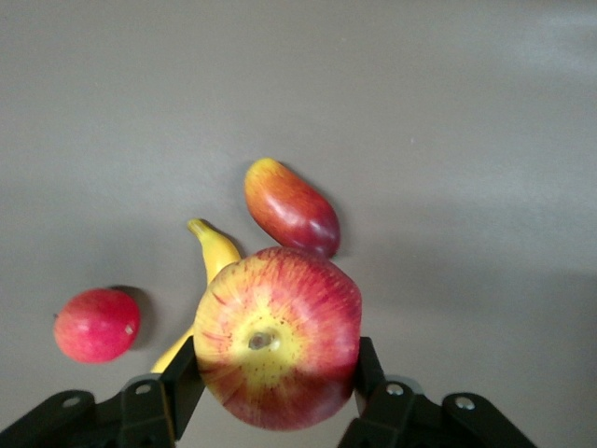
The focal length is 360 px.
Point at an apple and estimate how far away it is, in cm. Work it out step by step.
Position in the image: (277, 337)
Opposite edges: (259, 426), (292, 248)
Span in the image = √((292 - 259)² + (426 - 248)²) = 181 px
Physical span ≈ 6.6 cm
Depth = focal length × physical span / span in the image = 360 × 6.6 / 181 = 13.1 cm
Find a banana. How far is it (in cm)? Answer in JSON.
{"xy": [216, 250], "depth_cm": 37.7}
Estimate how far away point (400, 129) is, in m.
0.383
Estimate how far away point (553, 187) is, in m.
0.380
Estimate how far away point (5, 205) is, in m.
0.412
